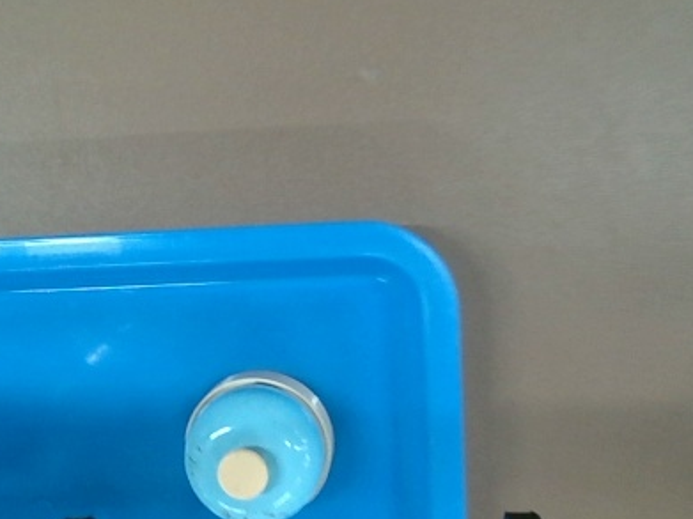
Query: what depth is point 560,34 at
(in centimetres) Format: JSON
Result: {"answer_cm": 28.9}
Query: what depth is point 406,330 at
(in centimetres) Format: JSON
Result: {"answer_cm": 28.8}
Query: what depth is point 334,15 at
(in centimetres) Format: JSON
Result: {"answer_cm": 29.5}
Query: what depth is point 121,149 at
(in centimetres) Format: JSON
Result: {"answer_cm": 30.5}
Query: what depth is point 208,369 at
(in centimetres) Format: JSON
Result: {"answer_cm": 30.8}
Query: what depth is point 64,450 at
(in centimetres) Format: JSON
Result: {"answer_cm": 31.5}
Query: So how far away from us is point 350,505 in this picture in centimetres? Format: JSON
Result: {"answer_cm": 30.8}
